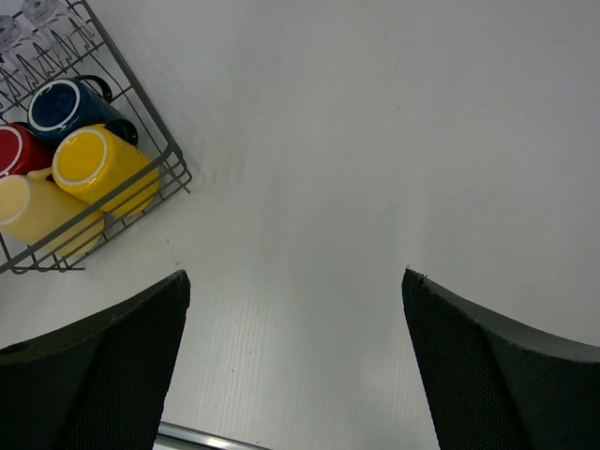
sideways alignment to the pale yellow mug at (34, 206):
0.273m left
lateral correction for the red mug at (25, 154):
left
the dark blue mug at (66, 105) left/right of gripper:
left
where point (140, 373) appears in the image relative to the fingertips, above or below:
below
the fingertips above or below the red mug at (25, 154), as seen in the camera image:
below
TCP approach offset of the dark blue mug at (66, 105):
0.307m
